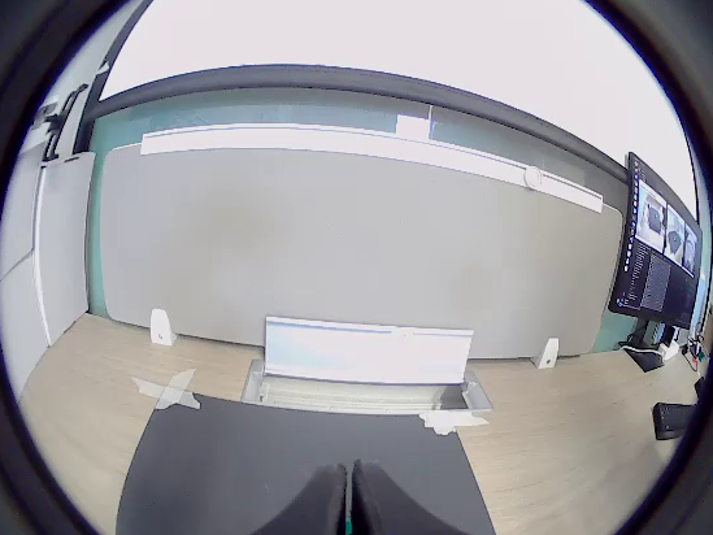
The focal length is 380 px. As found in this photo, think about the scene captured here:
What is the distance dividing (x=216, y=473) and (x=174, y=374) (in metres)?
0.20

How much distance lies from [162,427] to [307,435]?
0.18m

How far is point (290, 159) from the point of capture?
45.9 cm

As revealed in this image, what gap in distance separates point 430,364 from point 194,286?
1.241 feet

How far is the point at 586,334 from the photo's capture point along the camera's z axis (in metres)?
0.57

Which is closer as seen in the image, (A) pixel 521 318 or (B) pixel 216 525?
(B) pixel 216 525

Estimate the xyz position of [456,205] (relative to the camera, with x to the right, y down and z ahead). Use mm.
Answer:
(137, -86, 488)

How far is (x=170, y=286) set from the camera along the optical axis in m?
0.50

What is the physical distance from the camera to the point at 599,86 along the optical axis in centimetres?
42.8

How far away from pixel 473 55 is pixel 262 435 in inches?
23.41

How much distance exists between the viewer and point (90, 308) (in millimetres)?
553

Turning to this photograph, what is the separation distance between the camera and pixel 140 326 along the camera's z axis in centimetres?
52.6

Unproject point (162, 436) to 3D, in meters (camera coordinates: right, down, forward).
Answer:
(-0.228, 0.195, 0.315)

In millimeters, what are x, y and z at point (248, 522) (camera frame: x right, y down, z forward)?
(-101, 233, 231)

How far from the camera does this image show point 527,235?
1.660 ft

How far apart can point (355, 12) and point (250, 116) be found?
23.8 centimetres

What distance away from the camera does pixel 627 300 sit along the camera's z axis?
1.771 ft

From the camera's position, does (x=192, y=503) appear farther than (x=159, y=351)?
No

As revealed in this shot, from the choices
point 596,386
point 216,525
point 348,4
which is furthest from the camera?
point 596,386

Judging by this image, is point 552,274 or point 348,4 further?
point 552,274

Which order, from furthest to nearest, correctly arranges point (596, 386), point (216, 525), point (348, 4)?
point (596, 386), point (348, 4), point (216, 525)

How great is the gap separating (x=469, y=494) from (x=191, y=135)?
57.5 centimetres

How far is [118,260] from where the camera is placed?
1.591 ft
